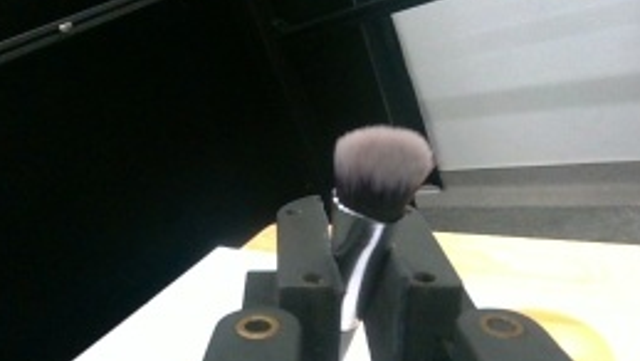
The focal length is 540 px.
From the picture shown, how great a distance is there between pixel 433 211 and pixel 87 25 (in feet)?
4.09

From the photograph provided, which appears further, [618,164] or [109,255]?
[618,164]

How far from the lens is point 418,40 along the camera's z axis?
5.971 ft

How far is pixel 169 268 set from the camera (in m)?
1.36

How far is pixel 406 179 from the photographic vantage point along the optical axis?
7.9cm

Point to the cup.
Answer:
[569,352]

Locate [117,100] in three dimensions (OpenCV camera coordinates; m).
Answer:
(-0.482, -0.190, 1.268)

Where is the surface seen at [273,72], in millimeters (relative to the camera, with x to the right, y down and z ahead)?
(-133, -298, 1526)

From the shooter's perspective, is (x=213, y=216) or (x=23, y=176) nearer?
(x=23, y=176)

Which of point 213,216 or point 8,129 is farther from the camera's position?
point 213,216

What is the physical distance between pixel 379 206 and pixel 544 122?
1.77m

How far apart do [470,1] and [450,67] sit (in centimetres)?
22.0

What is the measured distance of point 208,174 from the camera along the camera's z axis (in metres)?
1.44

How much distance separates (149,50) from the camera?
1329 mm

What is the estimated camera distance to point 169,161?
136.2 cm

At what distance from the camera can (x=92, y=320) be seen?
1.22 m

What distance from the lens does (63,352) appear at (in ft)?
3.83

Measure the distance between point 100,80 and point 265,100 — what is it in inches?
19.23
